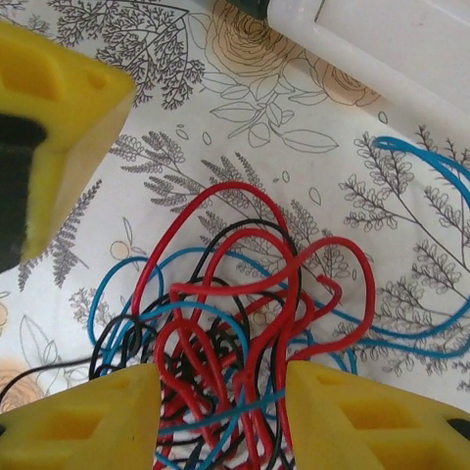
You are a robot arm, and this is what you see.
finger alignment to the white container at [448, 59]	5.9 cm right, 7.1 cm up
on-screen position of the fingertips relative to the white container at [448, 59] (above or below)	below
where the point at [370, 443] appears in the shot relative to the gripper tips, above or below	below
